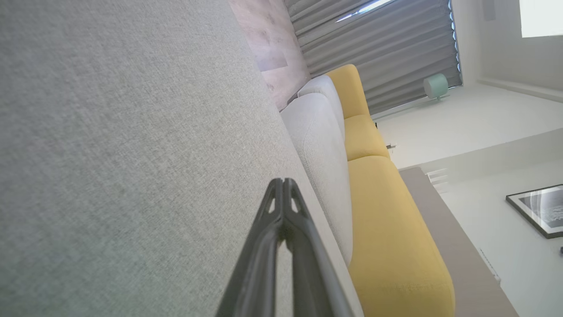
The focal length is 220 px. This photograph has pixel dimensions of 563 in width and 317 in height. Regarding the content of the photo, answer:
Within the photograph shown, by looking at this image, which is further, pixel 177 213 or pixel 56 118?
pixel 177 213

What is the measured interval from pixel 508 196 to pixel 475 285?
1005mm

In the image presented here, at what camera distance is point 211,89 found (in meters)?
0.211

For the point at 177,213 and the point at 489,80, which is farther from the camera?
the point at 489,80

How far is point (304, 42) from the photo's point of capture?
3.218 m

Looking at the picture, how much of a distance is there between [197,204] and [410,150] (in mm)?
2314

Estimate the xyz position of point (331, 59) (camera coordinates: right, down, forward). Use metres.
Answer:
(0.768, -1.645, 3.245)

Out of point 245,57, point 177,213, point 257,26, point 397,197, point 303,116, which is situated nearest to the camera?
point 177,213

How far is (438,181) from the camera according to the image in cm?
178.6

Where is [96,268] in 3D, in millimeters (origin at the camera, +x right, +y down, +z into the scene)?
(-88, 48, 99)

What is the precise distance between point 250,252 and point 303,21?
3.744 metres

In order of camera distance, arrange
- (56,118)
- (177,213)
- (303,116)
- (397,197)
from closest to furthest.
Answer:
(56,118) → (177,213) → (303,116) → (397,197)

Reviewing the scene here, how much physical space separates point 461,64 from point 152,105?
401.6cm

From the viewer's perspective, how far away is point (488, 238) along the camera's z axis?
128.9 cm

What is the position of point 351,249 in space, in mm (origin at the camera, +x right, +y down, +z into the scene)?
(277, 322, 842)

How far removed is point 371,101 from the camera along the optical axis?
11.109ft

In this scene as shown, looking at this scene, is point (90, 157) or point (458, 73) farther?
point (458, 73)

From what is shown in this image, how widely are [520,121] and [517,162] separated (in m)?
0.401

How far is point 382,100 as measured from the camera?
3.344 m

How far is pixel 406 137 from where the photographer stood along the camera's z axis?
232.0 cm

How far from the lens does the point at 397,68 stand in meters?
3.106

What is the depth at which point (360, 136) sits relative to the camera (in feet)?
6.650

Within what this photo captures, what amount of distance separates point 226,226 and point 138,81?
0.407ft
